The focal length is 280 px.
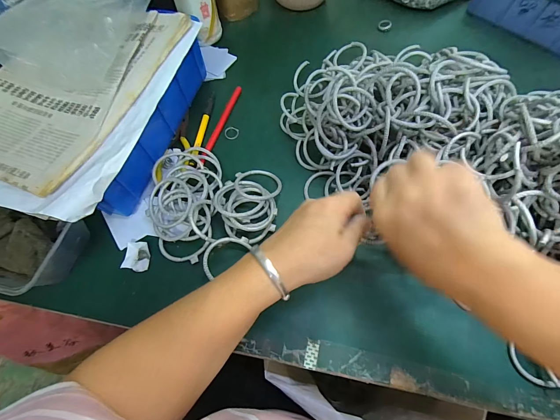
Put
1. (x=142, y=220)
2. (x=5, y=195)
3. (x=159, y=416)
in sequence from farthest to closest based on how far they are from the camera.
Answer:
(x=142, y=220) > (x=5, y=195) > (x=159, y=416)

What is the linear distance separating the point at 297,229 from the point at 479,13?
1.917ft

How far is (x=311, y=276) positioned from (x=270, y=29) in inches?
19.10

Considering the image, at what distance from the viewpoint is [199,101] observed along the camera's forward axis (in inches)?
17.41

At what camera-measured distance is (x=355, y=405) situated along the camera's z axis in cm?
64.2

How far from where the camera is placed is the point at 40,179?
273mm

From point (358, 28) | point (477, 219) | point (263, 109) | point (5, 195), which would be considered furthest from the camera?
point (358, 28)

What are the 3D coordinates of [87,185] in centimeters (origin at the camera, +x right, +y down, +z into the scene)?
(-18.2, -2.4, 27.0)

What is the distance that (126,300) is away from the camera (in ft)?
1.092

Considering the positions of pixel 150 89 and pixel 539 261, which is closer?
pixel 539 261

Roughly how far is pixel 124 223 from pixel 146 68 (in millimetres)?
192

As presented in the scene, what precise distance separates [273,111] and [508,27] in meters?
0.453

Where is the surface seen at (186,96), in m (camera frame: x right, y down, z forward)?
(-0.137, -0.166, 0.416)

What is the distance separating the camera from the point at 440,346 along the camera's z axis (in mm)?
300

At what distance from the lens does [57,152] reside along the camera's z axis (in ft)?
0.942

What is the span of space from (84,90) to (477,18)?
0.660m

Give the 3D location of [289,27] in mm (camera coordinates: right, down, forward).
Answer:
(18, -335, 522)

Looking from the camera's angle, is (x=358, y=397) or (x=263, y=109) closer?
(x=263, y=109)

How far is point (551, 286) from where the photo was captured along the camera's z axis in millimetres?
161

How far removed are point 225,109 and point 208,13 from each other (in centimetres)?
16.6

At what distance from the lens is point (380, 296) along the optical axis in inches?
12.62

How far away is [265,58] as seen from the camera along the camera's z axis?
485mm

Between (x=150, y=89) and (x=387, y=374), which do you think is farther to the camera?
(x=150, y=89)
